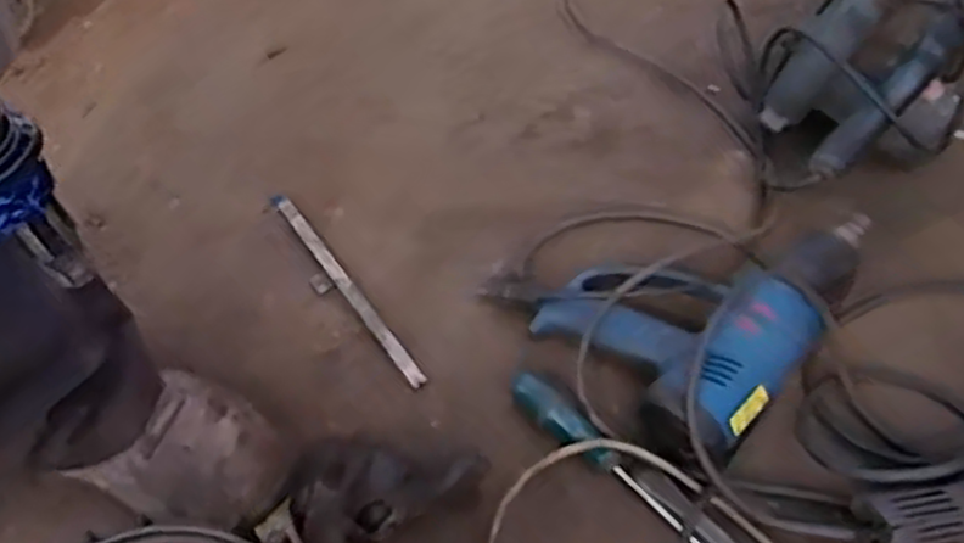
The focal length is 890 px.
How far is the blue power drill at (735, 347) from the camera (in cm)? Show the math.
Endpoints: (851, 222), (703, 442)
True span ≈ 21.5 cm
Span in the image = √((851 - 703)² + (442 - 222)²) = 265 px
Distance = focal length × true span / span in the image = 890 × 21.5 / 265 = 72.2 cm
